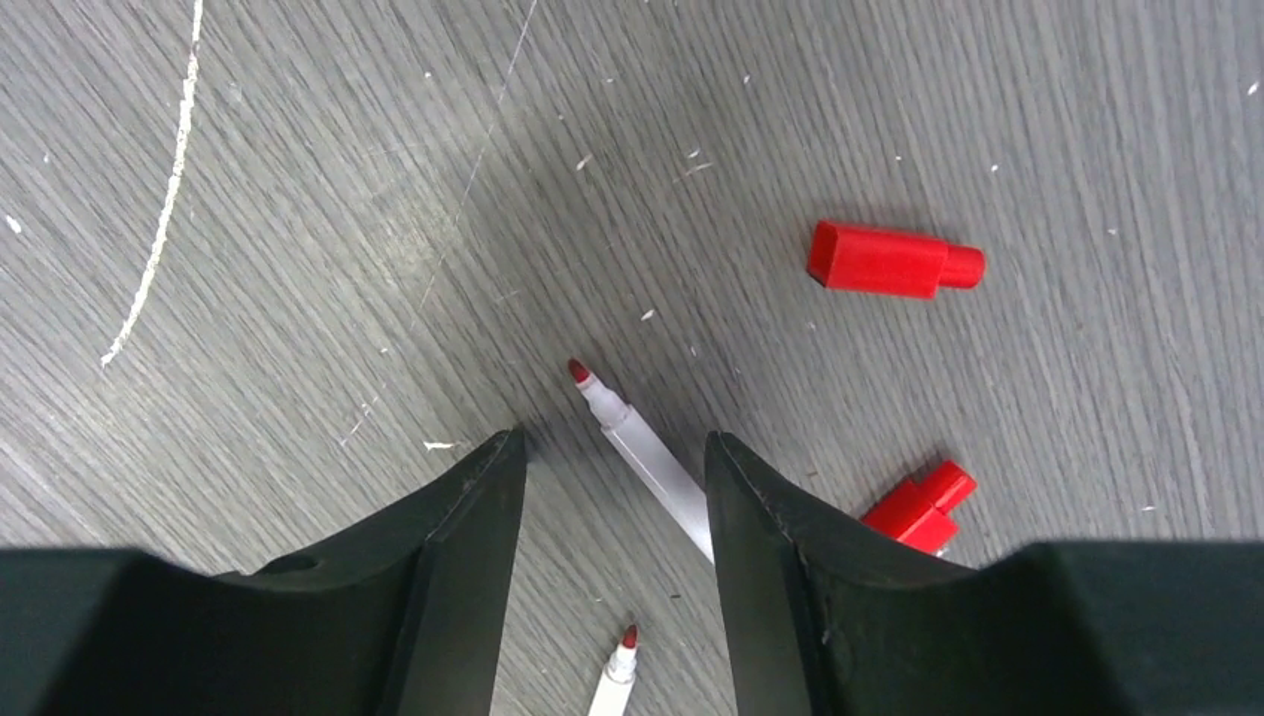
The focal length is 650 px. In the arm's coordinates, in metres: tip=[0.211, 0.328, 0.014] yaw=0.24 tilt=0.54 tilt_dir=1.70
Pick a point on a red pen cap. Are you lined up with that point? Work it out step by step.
Red pen cap: at (862, 260)
Going straight down, the gripper lands at: (610, 439)
Error right in the picture: about 0.049 m
Error up in the picture: about 0.045 m
Picture right, in the arm's axes = (cos(yaw), sin(yaw)) = (cos(0.24), sin(0.24)) = (0.971, 0.238)
Picture up, in the arm's axes = (-sin(yaw), cos(yaw)) = (-0.238, 0.971)
Move = error right * picture right + error up * picture up = 0.049 * (0.971, 0.238) + 0.045 * (-0.238, 0.971) = (0.037, 0.055) m
Target = tip + move = (0.211, 0.328) + (0.037, 0.055) = (0.248, 0.383) m
Distance to move = sqrt(0.037^2 + 0.055^2) = 0.066 m
Lined up (within 0.02 m)? 0.066 >= 0.02, so no
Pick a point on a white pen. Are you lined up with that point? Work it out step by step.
White pen: at (656, 466)
Going straight down, the gripper lands at: (610, 439)
Error right in the picture: about 0.011 m
Error up in the picture: about -0.008 m
Picture right, in the arm's axes = (cos(yaw), sin(yaw)) = (cos(0.24), sin(0.24)) = (0.971, 0.238)
Picture up, in the arm's axes = (-sin(yaw), cos(yaw)) = (-0.238, 0.971)
Move = error right * picture right + error up * picture up = 0.011 * (0.971, 0.238) + (-0.008) * (-0.238, 0.971) = (0.013, -0.005) m
Target = tip + move = (0.211, 0.328) + (0.013, -0.005) = (0.224, 0.323) m
Distance to move = sqrt(0.013^2 + (-0.005)^2) = 0.014 m
Lined up (within 0.02 m)? 0.014 < 0.02, so yes
